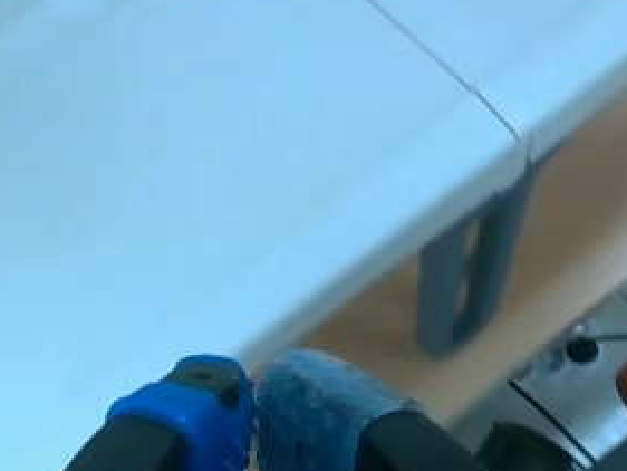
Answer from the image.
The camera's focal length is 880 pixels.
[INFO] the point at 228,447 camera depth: 118 mm.
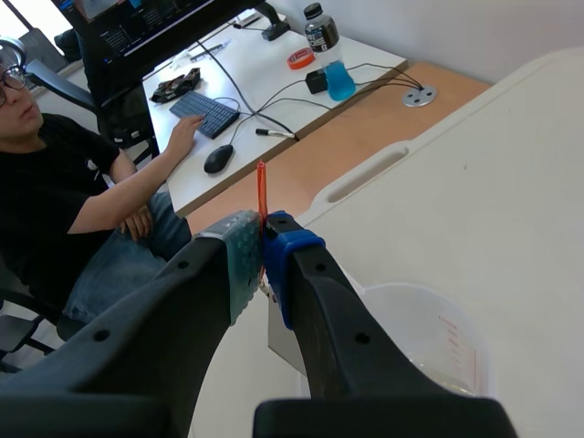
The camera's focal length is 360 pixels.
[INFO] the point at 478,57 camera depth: 728 mm.
